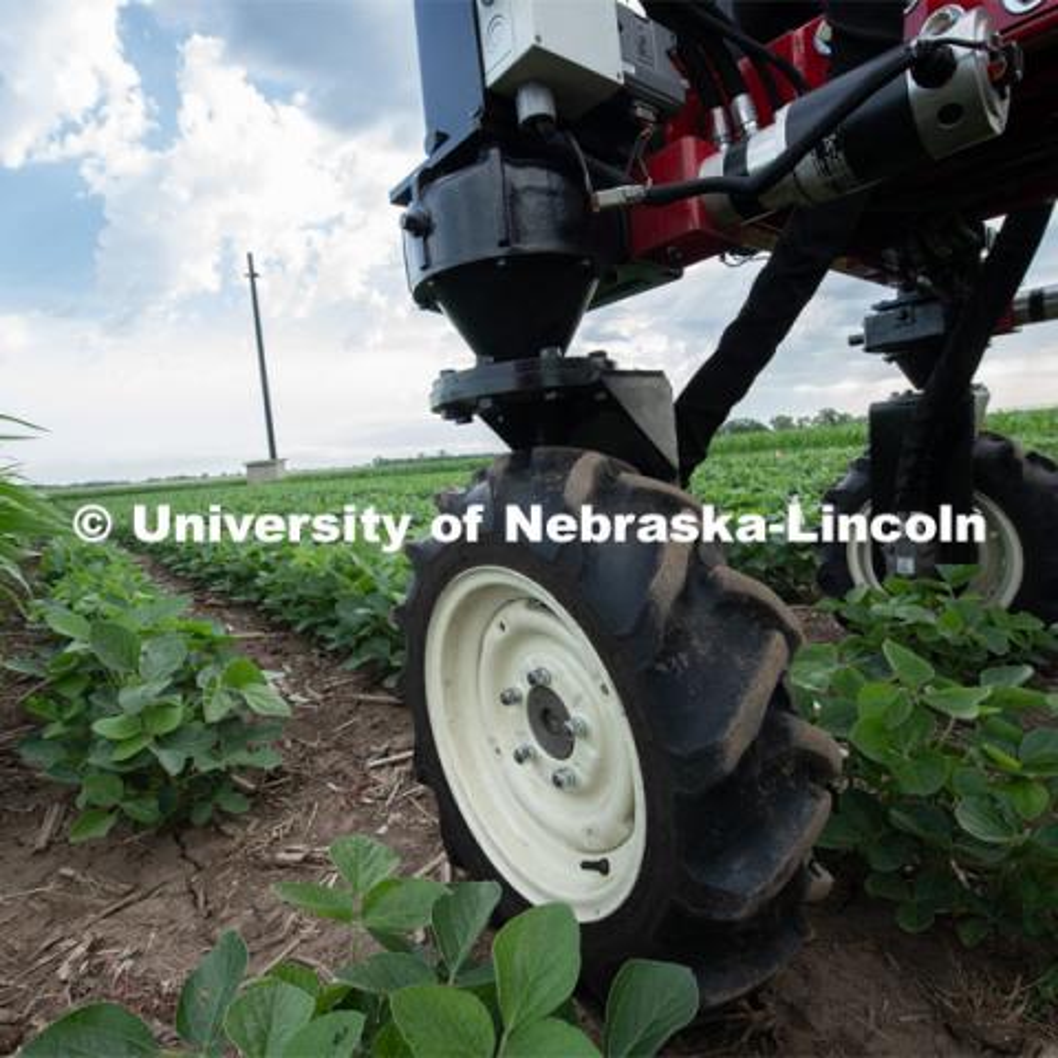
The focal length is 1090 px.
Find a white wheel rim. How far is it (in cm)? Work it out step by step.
Position in the image: (494, 735)
Endpoints: (468, 571), (600, 915)
Span in the image = √((600 - 468)² + (915 - 571)²) = 368 px
Real span ≈ 37.1 cm
Depth = focal length × real span / span in the image = 1090 × 37.1 / 368 = 109.9 cm
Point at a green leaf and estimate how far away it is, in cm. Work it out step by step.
Position in the image: (536, 964)
Endpoints: (512, 1030), (554, 904)
Span in the image = √((554 - 512)² + (1030 - 904)²) = 133 px
Real span ≈ 8.7 cm
Depth = focal length × real span / span in the image = 1090 × 8.7 / 133 = 71.3 cm
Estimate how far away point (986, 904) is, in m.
1.015
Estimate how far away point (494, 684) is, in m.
1.152
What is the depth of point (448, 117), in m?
1.139
